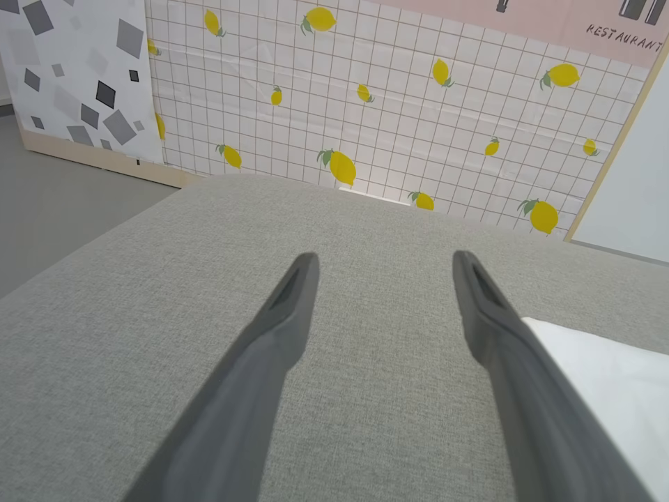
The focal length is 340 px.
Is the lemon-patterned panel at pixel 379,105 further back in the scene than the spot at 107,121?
nope
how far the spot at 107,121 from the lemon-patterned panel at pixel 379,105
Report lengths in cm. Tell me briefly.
The spot at 107,121 and the lemon-patterned panel at pixel 379,105 are 83.3 cm apart.
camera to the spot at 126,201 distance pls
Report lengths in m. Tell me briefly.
Relative to the camera, the spot at 126,201 sits at a depth of 1.093 m.
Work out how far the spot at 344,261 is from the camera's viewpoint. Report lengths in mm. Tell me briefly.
Measured from the camera, the spot at 344,261 is 338 mm away.
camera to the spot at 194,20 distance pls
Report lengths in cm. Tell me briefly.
Measured from the camera, the spot at 194,20 is 86.6 cm away.
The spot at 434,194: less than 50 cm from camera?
nope
